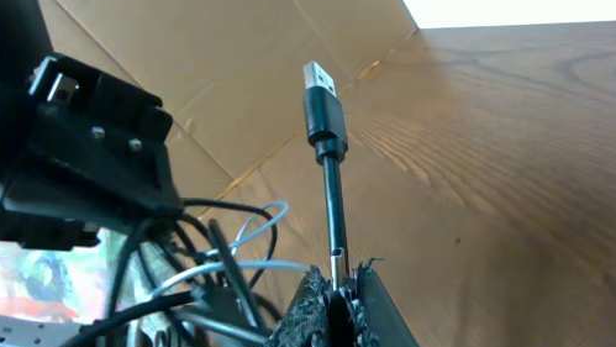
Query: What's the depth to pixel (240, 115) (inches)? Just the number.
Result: 37.0
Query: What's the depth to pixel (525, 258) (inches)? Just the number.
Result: 14.2
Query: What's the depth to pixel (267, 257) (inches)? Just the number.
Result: 25.4
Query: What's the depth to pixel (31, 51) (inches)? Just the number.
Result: 9.7
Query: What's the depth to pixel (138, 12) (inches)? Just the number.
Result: 32.2
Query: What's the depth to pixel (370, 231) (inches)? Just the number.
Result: 21.0
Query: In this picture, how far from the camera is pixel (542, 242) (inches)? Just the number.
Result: 14.2
